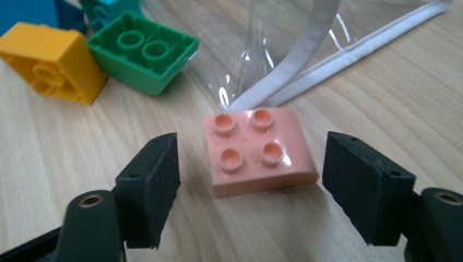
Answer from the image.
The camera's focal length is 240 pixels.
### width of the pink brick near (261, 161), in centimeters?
4.1 cm

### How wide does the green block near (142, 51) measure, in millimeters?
47 mm

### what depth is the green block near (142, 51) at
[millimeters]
122 mm

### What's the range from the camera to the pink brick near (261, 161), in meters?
0.092 m

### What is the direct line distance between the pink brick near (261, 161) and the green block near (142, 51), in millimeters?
84 mm

